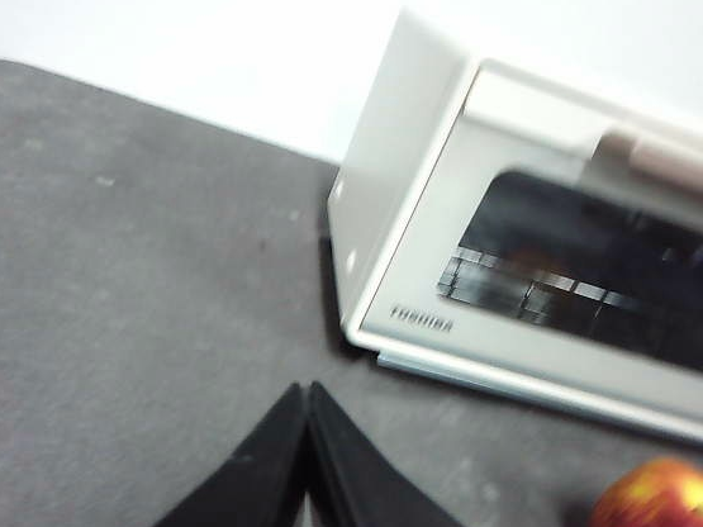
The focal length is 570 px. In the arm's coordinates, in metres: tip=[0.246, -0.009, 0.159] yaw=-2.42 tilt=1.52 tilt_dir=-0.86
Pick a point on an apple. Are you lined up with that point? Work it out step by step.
Apple: at (647, 517)
Spot straight below the gripper: below the picture
Gap right in the picture ≈ 0.198 m
Gap up in the picture ≈ 0.103 m
Picture right, in the arm's axes = (cos(yaw), sin(yaw)) = (cos(-2.42), sin(-2.42)) = (-0.751, -0.661)
Picture up, in the arm's axes = (-sin(yaw), cos(yaw)) = (0.661, -0.751)
Move = gap right × picture right + gap up × picture up = 0.198 × (-0.751, -0.661) + 0.103 × (0.661, -0.751) = (-0.081, -0.208) m
Target = tip + move = (0.246, -0.009) + (-0.081, -0.208) = (0.165, -0.217) m
Length of the move = √((-0.081)² + (-0.208)²) = 0.223 m
Lined up (within 0.02 m)? 0.223 ≥ 0.02, so no
